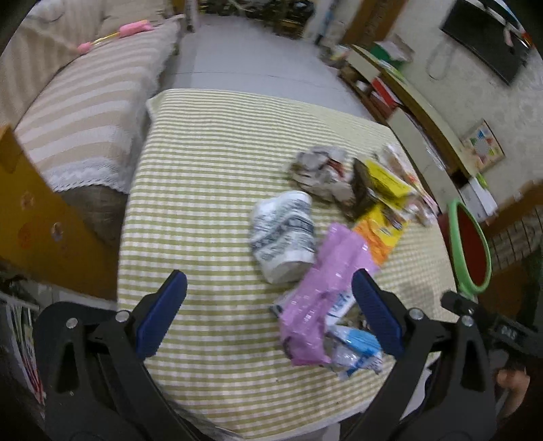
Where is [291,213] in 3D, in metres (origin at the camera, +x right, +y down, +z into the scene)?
(0.020, 0.000, 0.205)

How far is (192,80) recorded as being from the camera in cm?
110.2

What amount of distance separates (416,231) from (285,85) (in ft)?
4.584

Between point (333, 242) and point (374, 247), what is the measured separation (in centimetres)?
7.0

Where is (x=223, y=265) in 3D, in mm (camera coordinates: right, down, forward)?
(-48, 53, 204)

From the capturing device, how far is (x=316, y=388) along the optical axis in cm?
16.2

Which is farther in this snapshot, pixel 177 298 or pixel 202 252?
pixel 202 252

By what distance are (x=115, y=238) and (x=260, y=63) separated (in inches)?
68.85

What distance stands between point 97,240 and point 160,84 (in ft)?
2.010

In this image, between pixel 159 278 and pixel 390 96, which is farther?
pixel 390 96

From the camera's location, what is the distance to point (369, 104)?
1.445 meters

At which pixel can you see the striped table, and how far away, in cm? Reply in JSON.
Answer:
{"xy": [210, 163], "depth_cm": 26.0}

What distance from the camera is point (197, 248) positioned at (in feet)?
0.675

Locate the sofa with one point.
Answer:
[85, 112]

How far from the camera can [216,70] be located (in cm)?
122.9

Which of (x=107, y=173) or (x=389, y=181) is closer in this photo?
(x=389, y=181)

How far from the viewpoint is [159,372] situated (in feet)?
0.439

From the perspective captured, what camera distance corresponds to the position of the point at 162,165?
0.238 m

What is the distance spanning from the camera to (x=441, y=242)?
1.053 feet
